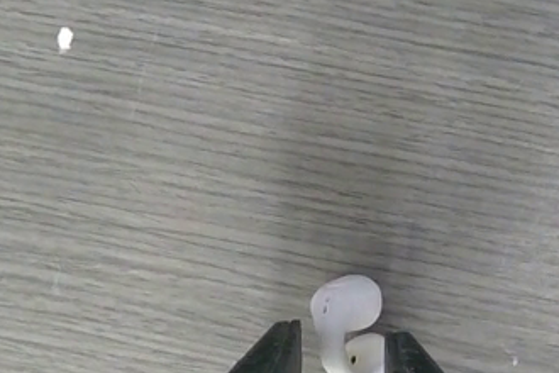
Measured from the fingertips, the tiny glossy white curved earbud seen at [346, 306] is 0.012 meters away.
